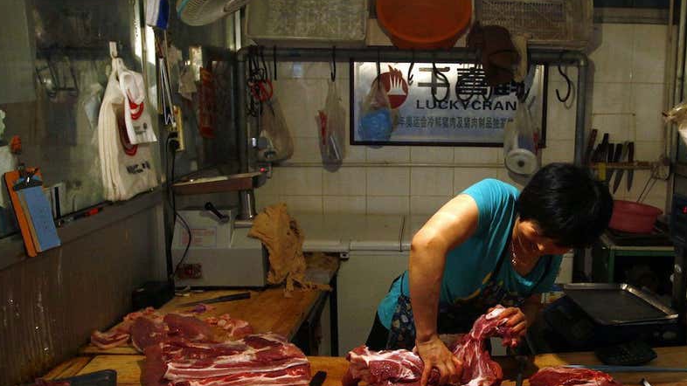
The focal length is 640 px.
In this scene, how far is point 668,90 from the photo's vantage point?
17.0 feet

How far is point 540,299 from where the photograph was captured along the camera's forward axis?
3.23 meters

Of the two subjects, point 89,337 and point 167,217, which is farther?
point 167,217

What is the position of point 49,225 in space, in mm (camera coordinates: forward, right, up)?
(2921, -1247, -143)

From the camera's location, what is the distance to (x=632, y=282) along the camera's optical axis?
4.73 metres

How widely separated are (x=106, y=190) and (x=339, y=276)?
1.96 m

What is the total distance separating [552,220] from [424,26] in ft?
9.52

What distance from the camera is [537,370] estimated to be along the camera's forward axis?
2773 mm

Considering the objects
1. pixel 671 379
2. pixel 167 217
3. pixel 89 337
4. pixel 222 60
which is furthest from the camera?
pixel 222 60

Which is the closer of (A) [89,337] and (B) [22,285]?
(B) [22,285]

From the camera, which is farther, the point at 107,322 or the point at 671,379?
the point at 107,322

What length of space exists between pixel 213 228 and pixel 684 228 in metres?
2.79

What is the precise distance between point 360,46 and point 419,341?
3.19m

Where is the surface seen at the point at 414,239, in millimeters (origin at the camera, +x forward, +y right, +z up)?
(2673, 305, -196)

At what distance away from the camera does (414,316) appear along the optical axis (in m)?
2.71

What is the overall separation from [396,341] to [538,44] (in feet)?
9.71

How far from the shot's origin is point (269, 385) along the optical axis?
2.73 metres

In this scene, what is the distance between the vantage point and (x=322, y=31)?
5138 mm

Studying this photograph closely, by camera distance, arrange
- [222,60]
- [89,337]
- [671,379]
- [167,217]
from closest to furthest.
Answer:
[671,379]
[89,337]
[167,217]
[222,60]

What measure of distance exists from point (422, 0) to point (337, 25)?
693mm

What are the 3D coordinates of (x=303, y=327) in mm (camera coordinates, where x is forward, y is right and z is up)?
(3866, -223, -799)

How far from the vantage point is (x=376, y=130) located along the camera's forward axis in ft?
18.2

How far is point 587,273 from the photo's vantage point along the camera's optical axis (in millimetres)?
5232
